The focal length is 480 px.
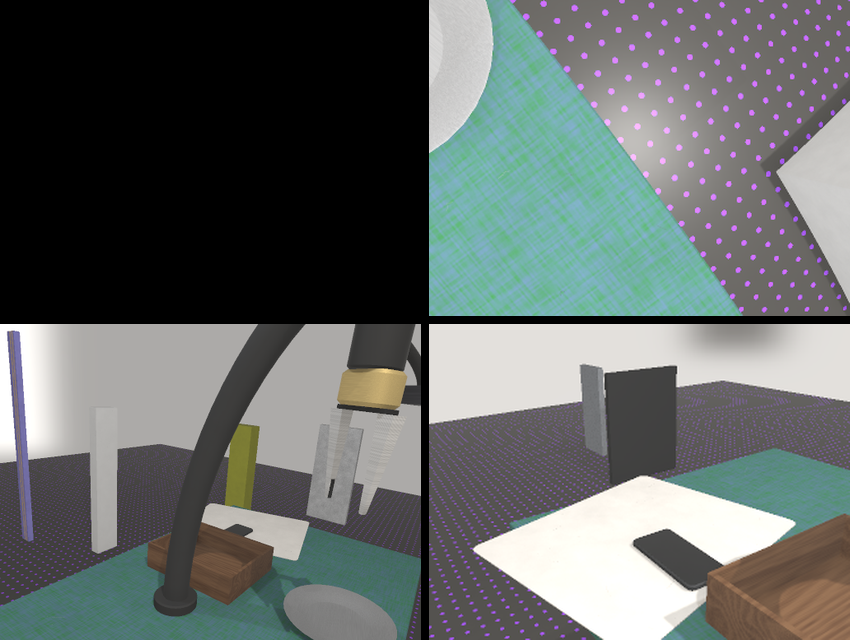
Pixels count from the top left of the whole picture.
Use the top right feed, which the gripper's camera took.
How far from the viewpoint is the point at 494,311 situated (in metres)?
0.430

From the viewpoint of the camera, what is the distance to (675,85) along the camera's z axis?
1237 mm

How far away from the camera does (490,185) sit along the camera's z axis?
418 millimetres

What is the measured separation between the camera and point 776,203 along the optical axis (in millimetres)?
1336

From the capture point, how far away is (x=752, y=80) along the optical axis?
1287 mm

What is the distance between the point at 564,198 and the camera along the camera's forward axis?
435 mm

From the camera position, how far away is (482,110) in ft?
1.348

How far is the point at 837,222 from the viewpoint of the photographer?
3.799 feet

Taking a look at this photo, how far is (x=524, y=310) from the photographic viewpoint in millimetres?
436
